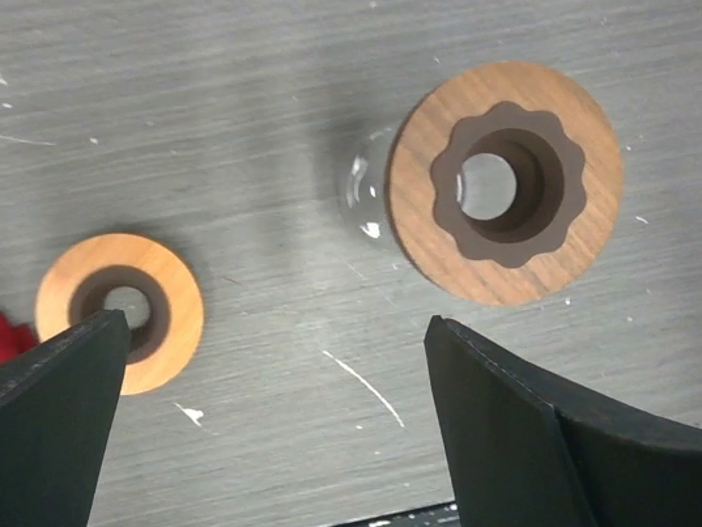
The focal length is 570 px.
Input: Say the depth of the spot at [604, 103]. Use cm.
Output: 40.3
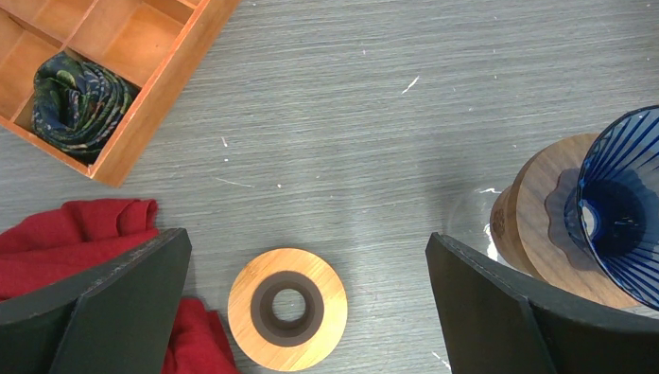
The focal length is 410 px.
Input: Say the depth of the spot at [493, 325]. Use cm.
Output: 9.6
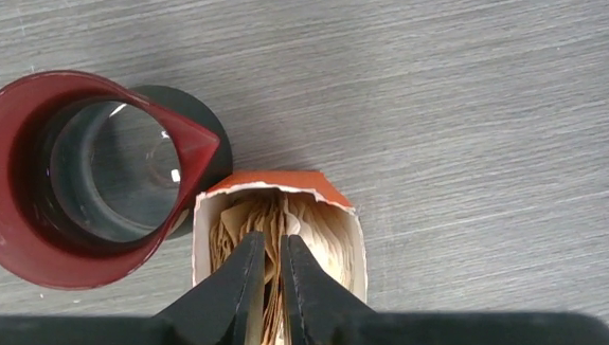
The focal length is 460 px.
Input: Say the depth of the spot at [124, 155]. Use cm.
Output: 27.1
